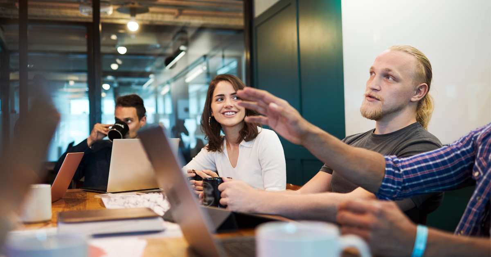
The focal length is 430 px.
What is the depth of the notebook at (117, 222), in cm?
97.2
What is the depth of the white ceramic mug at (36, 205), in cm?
127.1
